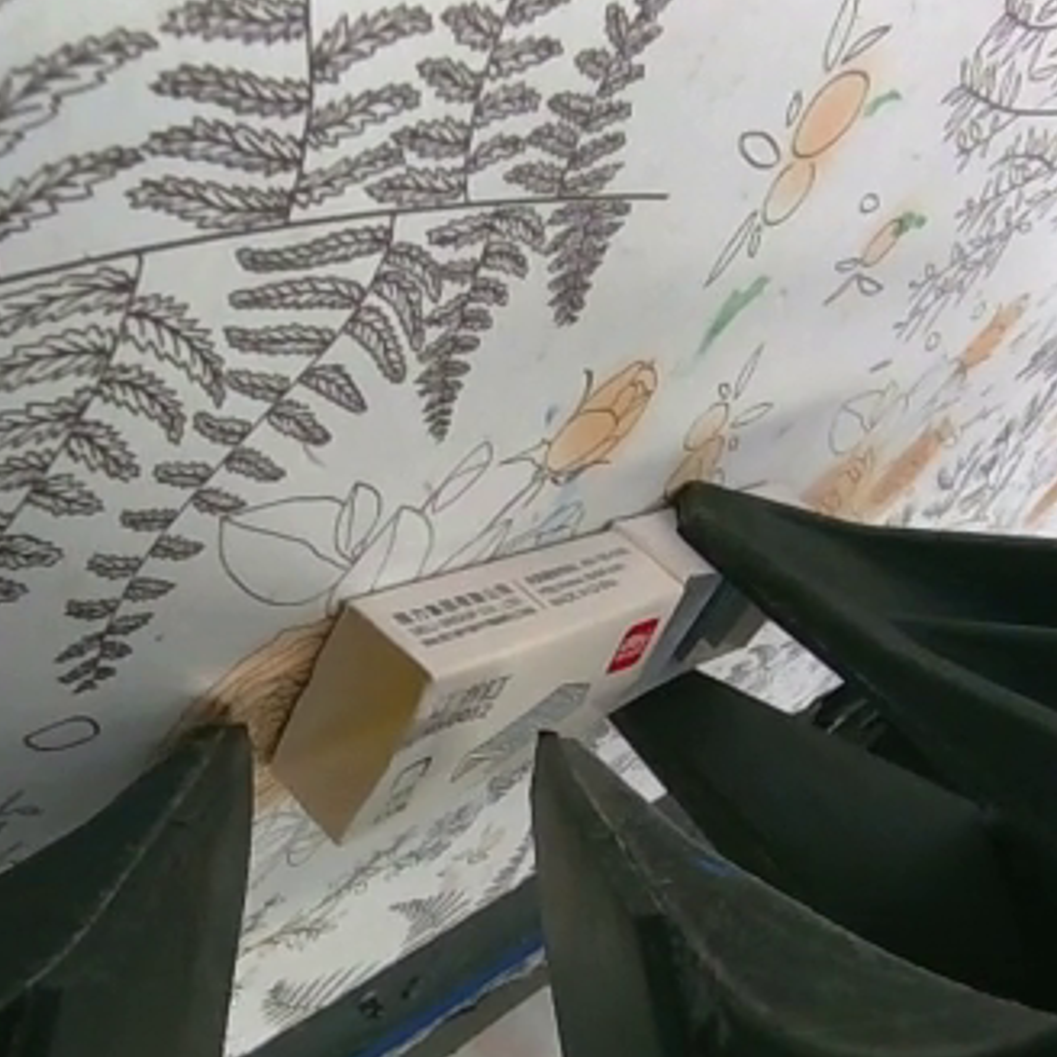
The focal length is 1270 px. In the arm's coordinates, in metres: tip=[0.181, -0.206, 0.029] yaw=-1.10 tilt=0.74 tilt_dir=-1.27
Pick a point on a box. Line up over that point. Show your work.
Box: at (436, 688)
Where the gripper would land: (375, 744)
Gap right in the image ≈ 0.006 m
Gap up in the image ≈ 0.010 m
Image right, in the arm's axes = (cos(yaw), sin(yaw)) = (cos(-1.10), sin(-1.10)) = (0.454, -0.891)
Image up, in the arm's axes = (-sin(yaw), cos(yaw)) = (0.891, 0.454)
Move = gap right × image right + gap up × image up = 0.006 × (0.454, -0.891) + 0.010 × (0.891, 0.454) = (0.012, -0.001) m
Goal = tip + move = (0.181, -0.206) + (0.012, -0.001) = (0.193, -0.207) m
Length of the move = √(0.012² + (-0.001)²) = 0.012 m
Lined up before moving (within 0.02 m)? 0.012 < 0.02, so yes
